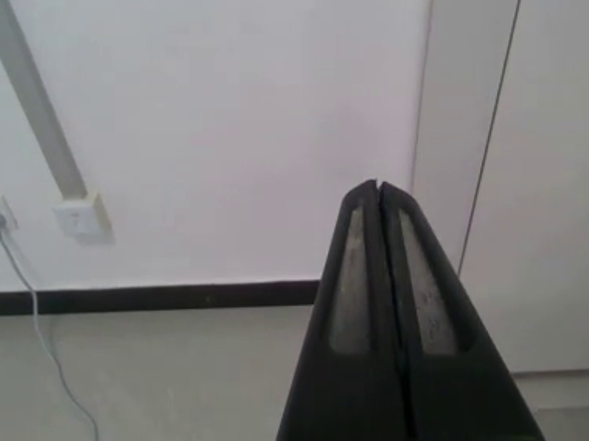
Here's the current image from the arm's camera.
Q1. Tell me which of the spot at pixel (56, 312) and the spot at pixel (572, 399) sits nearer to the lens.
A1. The spot at pixel (572, 399).

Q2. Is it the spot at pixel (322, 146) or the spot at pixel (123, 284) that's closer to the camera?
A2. The spot at pixel (322, 146).

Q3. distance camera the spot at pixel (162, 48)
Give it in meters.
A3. About 0.655 meters.

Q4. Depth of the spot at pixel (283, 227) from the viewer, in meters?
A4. About 0.847 meters.

